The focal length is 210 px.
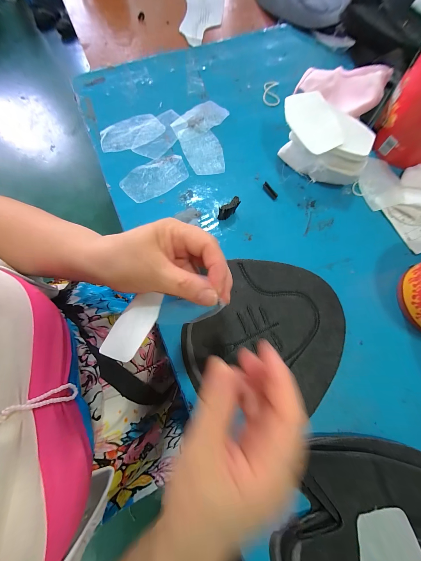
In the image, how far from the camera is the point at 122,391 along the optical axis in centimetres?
25.8

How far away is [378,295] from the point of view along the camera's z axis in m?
0.261

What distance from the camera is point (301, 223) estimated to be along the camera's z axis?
28.6cm

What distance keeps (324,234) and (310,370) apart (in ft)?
0.563

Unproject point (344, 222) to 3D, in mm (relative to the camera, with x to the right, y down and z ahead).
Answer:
(180, -78, 288)

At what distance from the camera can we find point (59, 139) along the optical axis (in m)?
1.265

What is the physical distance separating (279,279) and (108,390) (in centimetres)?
23.9

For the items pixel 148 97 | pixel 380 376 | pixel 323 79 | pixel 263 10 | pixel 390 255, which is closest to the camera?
pixel 380 376

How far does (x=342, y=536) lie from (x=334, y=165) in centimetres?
37.1

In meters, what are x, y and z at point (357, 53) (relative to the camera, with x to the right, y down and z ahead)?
(0.243, -0.375, 0.353)

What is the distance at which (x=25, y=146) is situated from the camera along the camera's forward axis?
1281 millimetres

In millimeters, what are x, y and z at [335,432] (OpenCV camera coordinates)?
(129, 157, 221)

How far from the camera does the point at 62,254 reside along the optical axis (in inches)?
7.52

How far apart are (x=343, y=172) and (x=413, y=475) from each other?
320 millimetres

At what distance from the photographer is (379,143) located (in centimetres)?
30.5

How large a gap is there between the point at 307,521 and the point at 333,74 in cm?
53.7

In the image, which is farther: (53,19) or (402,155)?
(53,19)

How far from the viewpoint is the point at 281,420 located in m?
0.122

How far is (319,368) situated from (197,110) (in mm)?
397

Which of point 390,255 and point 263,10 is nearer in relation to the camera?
point 390,255

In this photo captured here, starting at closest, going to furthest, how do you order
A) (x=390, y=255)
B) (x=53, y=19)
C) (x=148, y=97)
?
(x=390, y=255)
(x=148, y=97)
(x=53, y=19)

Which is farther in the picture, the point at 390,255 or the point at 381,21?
the point at 381,21

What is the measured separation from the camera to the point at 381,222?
28.7cm
